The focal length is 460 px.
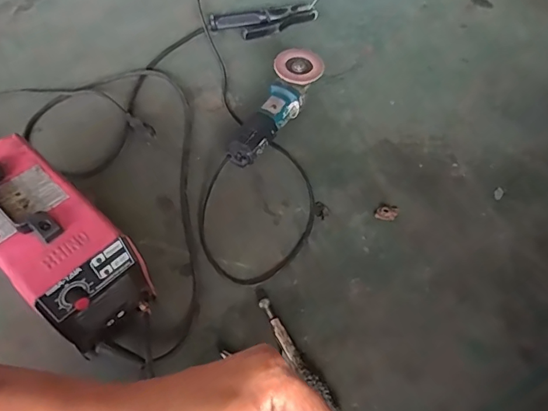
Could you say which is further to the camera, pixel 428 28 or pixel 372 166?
pixel 428 28

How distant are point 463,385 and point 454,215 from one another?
29.8 cm

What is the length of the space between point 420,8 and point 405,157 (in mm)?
507

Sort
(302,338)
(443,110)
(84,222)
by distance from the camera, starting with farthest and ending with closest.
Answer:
(443,110) → (302,338) → (84,222)

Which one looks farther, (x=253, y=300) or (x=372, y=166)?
(x=372, y=166)

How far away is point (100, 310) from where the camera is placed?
0.62 meters

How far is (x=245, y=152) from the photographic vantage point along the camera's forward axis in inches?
33.53

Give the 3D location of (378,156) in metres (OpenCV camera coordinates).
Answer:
(0.210, -0.098, 0.920)

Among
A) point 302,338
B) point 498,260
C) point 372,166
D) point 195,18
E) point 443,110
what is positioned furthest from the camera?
point 195,18

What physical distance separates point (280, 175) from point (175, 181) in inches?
7.81

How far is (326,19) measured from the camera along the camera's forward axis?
113.5 centimetres

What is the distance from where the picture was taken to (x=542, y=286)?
2.510 feet

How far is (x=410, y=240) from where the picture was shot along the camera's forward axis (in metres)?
0.81

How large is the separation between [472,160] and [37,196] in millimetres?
782

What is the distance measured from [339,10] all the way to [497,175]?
0.57 m

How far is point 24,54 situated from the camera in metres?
1.06

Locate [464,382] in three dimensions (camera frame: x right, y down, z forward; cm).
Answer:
(28.8, 26.7, 69.0)

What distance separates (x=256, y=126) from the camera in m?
0.86

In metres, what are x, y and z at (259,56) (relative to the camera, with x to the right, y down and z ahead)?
(-0.033, -0.344, 1.060)

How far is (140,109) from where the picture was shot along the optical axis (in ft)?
3.05

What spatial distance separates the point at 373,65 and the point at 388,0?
0.795 ft

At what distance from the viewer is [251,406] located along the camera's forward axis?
0.21 meters

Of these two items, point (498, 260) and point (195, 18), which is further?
point (195, 18)
